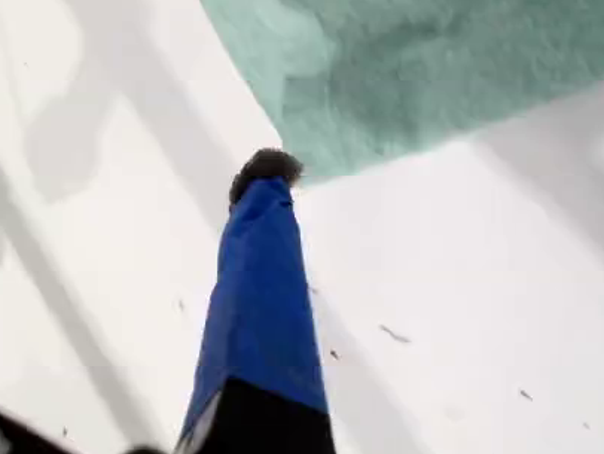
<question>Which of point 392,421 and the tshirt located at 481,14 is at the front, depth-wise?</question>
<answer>the tshirt located at 481,14</answer>
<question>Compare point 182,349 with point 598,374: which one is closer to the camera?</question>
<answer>point 598,374</answer>
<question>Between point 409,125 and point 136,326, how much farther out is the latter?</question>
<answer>approximately 0.125 metres</answer>
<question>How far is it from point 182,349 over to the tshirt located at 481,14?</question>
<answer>approximately 0.206 metres</answer>
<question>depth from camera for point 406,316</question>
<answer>approximately 0.258 metres</answer>
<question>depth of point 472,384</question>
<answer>approximately 0.254 metres</answer>
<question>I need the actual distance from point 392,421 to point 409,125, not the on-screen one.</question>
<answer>approximately 0.117 metres</answer>
